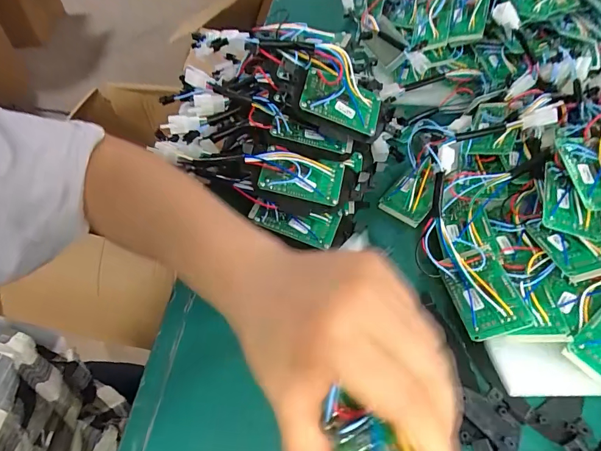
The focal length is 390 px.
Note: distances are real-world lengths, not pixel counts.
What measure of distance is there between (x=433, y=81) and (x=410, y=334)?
1.449 ft

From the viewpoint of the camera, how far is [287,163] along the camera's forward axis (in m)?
0.365

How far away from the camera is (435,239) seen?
367 mm

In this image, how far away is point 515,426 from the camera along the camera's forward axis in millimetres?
282

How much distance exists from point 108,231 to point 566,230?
382 mm

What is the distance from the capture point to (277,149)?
37.9cm

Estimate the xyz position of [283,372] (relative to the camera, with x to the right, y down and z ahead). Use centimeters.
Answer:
(-0.8, 6.7, 17.8)

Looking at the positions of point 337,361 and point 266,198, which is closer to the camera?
point 337,361

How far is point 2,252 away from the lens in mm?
272

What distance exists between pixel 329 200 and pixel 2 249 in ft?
0.838

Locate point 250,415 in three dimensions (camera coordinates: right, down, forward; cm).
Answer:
(-3.7, 14.0, 28.6)

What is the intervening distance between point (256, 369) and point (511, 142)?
0.362 metres

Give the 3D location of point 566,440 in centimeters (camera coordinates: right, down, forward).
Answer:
(19.5, 15.7, 28.4)

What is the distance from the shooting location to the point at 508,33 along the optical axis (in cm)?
49.0

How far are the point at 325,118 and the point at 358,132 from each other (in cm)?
3.5

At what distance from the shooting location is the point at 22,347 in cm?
25.9

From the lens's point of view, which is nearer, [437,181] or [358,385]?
[358,385]

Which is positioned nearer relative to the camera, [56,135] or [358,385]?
[358,385]

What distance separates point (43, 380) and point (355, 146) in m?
0.330

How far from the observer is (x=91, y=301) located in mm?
737

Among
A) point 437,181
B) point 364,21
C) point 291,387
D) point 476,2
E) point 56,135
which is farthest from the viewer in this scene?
point 364,21

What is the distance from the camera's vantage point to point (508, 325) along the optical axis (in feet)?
1.006

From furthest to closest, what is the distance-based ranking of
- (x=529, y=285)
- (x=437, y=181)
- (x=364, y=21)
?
(x=364, y=21), (x=437, y=181), (x=529, y=285)
